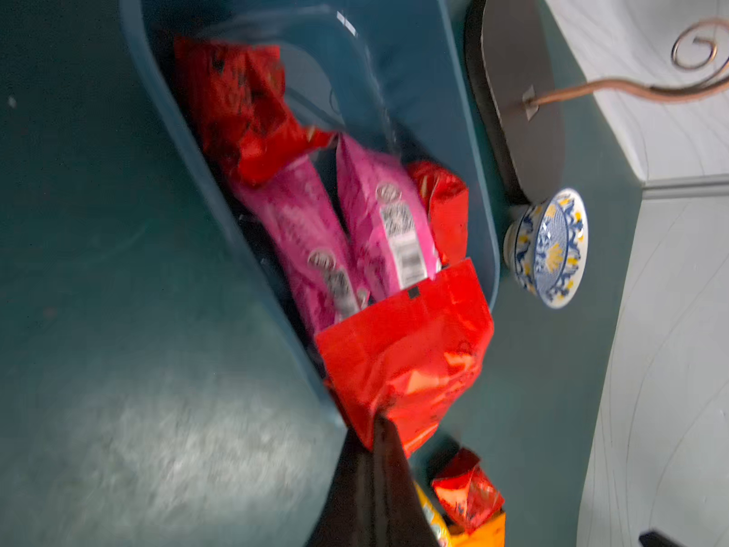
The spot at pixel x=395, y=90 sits 21.6 cm from the camera.
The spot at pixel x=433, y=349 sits 9.4 cm from the camera.
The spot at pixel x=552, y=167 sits 34.8 cm from the camera.
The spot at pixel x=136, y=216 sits 15.7 cm from the camera.
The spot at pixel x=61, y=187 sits 14.1 cm from the camera.
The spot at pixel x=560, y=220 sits 34.1 cm from the camera.
